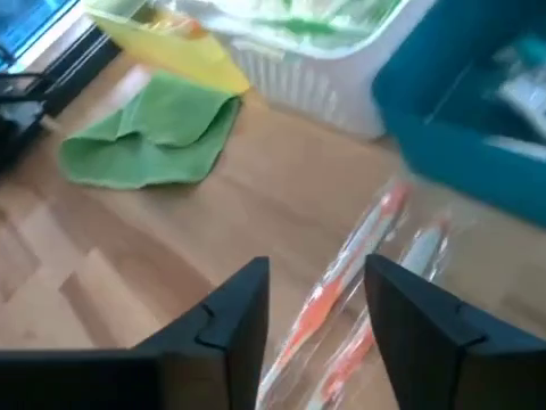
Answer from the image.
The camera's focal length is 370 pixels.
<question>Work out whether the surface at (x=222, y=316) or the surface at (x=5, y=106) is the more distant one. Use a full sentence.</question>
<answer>When the surface at (x=222, y=316) and the surface at (x=5, y=106) are compared by camera distance, the farther is the surface at (x=5, y=106).</answer>
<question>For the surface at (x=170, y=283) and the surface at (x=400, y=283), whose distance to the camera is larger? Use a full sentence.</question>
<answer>Of the surface at (x=170, y=283) and the surface at (x=400, y=283), the more distant from the viewpoint is the surface at (x=170, y=283).</answer>
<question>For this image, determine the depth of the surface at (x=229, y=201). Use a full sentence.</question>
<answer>The surface at (x=229, y=201) sits 0.282 metres from the camera.</answer>
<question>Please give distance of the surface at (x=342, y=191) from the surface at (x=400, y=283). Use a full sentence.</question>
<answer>The distance of the surface at (x=342, y=191) from the surface at (x=400, y=283) is about 0.166 metres.</answer>
